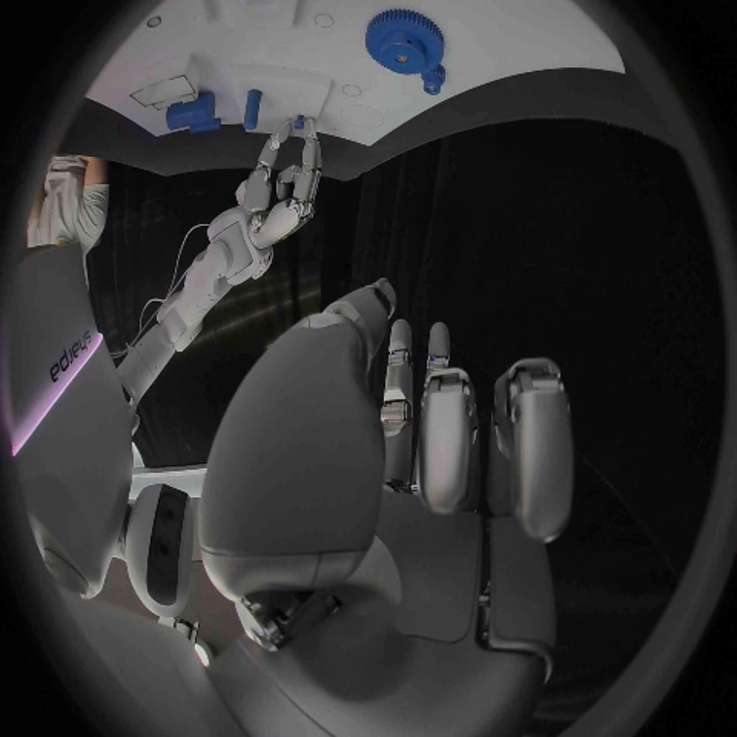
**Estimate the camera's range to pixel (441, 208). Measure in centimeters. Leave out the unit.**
46.1

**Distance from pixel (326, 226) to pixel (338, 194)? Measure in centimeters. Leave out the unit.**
15.0

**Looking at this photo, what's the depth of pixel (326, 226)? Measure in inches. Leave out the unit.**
38.3

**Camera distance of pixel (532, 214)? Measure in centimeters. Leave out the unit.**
27.0

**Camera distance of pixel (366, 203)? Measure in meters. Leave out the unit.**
0.802

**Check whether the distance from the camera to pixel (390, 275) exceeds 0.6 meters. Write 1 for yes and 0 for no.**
1

